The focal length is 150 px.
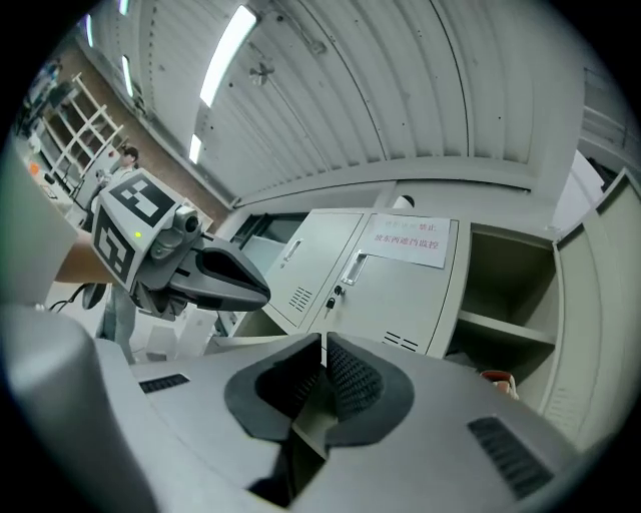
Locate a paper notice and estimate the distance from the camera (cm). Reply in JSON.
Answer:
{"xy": [410, 241], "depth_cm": 36.2}

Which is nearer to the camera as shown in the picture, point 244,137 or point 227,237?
point 244,137

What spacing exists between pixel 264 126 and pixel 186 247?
2289mm

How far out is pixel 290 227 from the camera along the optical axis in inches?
98.84

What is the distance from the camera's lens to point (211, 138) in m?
2.142

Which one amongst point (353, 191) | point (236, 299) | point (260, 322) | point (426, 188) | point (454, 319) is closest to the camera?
point (236, 299)

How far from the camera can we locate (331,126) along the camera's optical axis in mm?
1245

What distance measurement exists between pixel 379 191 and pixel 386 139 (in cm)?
49.1

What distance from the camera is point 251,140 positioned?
6.125 ft

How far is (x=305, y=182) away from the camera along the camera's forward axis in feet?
6.776

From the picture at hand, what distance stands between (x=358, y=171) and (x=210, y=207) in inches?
181.53

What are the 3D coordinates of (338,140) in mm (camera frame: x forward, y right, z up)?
(1361, 166, 1221)

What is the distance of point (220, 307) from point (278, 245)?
2226 mm

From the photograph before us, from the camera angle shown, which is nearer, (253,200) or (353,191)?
(353,191)

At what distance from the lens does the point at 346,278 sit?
405 mm

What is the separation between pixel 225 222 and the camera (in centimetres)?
413.2

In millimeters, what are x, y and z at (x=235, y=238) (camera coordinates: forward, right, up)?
(3647, -2249, 479)

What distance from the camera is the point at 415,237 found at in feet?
1.183
